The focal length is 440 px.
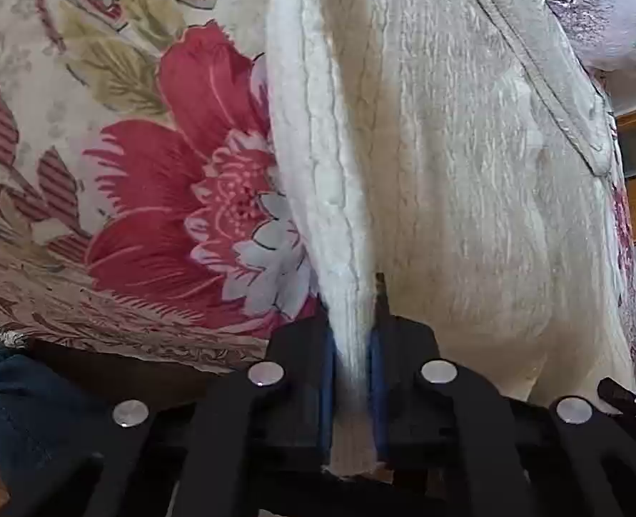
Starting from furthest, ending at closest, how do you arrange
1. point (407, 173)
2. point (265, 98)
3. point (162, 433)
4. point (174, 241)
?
1. point (407, 173)
2. point (265, 98)
3. point (174, 241)
4. point (162, 433)

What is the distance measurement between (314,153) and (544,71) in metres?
0.333

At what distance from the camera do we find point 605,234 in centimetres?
42.8

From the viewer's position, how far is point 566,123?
0.352m

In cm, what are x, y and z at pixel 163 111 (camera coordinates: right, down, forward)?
(-4.1, -3.7, 10.5)

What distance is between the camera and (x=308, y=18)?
0.109 metres

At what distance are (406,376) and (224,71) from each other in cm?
9.7

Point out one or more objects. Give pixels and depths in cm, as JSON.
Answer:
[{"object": "cream fleece garment", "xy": [427, 87], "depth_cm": 18.3}]

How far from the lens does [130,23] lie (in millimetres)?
100

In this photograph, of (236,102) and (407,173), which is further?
(407,173)

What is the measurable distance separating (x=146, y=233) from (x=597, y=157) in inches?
19.69

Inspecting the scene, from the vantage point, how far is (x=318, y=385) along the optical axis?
83mm

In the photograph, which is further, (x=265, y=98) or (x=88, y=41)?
(x=265, y=98)

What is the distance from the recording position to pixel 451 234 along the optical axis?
0.172 meters

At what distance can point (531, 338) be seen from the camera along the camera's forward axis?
0.227 m

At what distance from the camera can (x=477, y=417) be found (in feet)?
0.224

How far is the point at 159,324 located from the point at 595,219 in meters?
0.431

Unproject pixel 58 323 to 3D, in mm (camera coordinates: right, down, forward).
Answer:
(-70, 20, 104)
